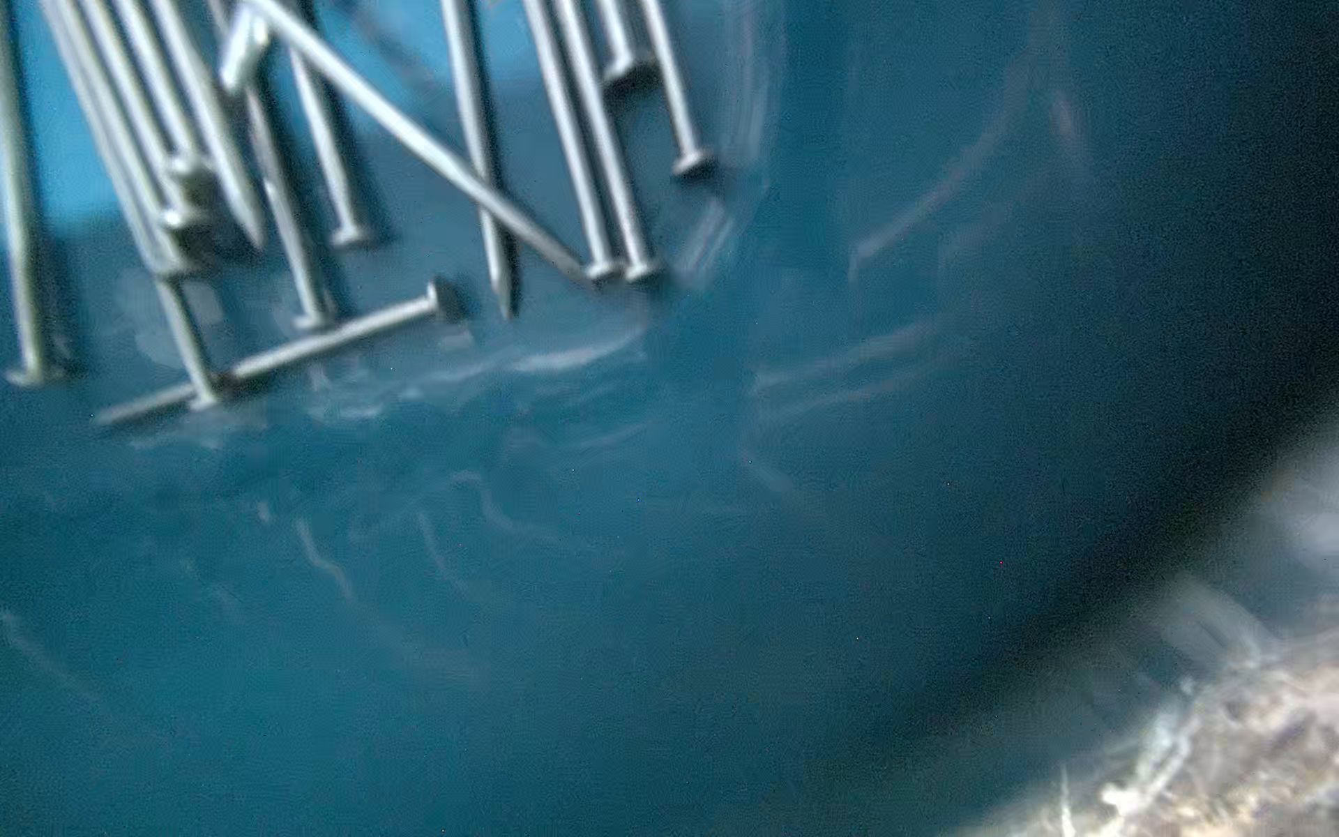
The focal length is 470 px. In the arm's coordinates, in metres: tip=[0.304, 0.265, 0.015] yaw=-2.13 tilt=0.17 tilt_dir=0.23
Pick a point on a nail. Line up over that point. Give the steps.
Nail: at (644, 266)
Where the gripper would land: (666, 697)
Error right in the picture ≈ -0.004 m
Error up in the picture ≈ 0.078 m
Picture right, in the arm's axes = (cos(yaw), sin(yaw)) = (cos(-2.13), sin(-2.13)) = (-0.531, -0.848)
Picture up, in the arm's axes = (-sin(yaw), cos(yaw)) = (0.848, -0.531)
Move = error right × picture right + error up × picture up = -0.004 × (-0.531, -0.848) + 0.078 × (0.848, -0.531) = (0.068, -0.038) m
New position = tip + move = (0.304, 0.265) + (0.068, -0.038) = (0.372, 0.227) m
Distance to move = √(0.068² + (-0.038)²) = 0.078 m
Lined up before the move (within 0.02 m)? 0.078 ≥ 0.02, so no
